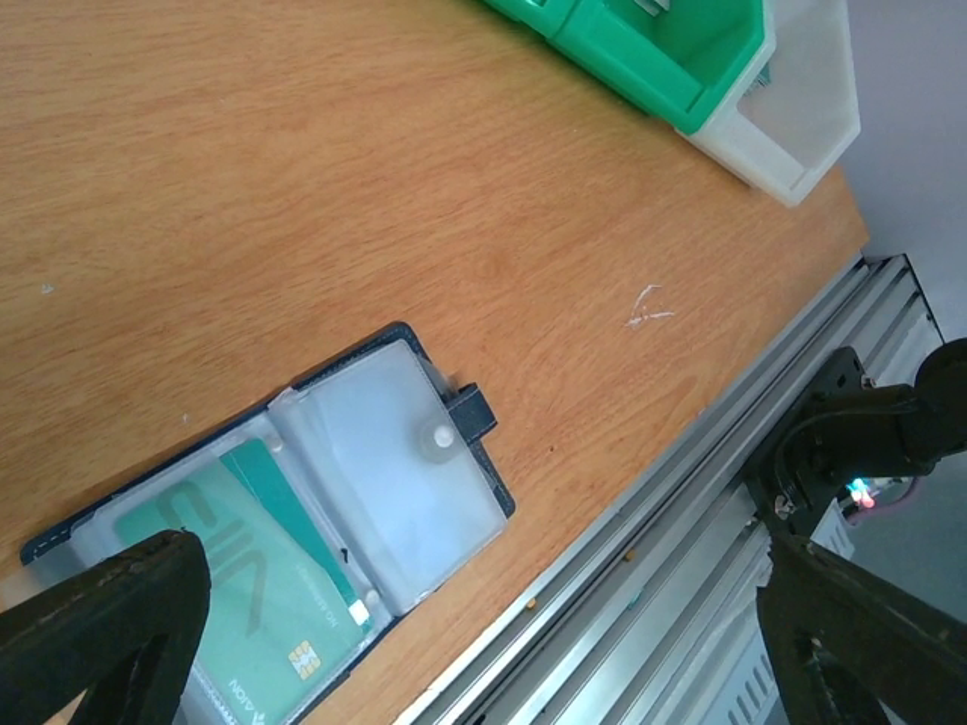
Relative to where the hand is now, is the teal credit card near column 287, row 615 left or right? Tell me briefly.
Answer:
left
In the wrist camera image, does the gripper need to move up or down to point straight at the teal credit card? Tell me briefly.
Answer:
Down, in the camera frame.
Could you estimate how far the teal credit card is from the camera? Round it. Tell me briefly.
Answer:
About 20 centimetres.
